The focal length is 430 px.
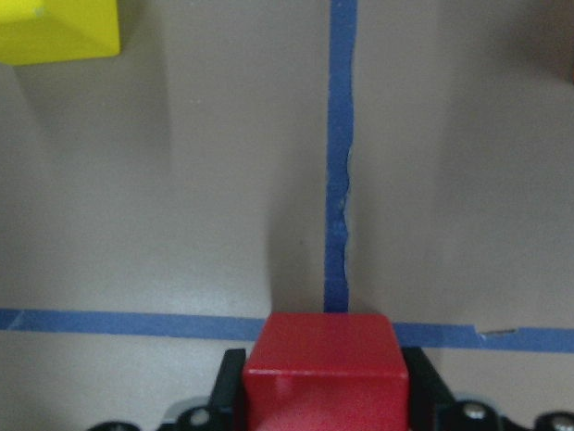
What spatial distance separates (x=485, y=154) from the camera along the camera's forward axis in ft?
0.525

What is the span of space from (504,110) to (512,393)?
0.361ft

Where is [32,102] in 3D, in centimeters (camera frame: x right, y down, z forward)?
(-10.4, -4.6, 17.6)

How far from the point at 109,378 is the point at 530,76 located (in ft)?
0.680

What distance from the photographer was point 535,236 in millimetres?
162

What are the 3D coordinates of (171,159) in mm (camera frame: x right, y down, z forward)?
(-46, -22, 173)

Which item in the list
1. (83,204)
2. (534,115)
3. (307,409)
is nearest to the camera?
(307,409)

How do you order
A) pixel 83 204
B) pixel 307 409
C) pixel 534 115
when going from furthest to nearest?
1. pixel 83 204
2. pixel 534 115
3. pixel 307 409

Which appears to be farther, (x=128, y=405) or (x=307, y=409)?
(x=128, y=405)

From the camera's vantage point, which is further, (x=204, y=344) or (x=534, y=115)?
(x=204, y=344)

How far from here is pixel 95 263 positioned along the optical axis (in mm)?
181

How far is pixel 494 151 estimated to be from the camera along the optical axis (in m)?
0.160

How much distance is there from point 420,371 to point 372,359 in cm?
1.6

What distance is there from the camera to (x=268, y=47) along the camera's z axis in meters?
0.164

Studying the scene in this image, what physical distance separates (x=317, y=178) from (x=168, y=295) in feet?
0.256

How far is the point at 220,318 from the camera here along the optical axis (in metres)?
0.178

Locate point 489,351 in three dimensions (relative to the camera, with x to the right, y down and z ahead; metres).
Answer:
(0.079, 0.054, 0.168)

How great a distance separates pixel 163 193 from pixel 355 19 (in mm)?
100

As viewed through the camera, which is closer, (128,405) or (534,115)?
(534,115)

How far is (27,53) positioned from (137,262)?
8.8 cm

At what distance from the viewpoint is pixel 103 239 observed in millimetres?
180

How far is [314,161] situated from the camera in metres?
0.167

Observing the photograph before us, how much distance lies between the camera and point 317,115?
0.541ft
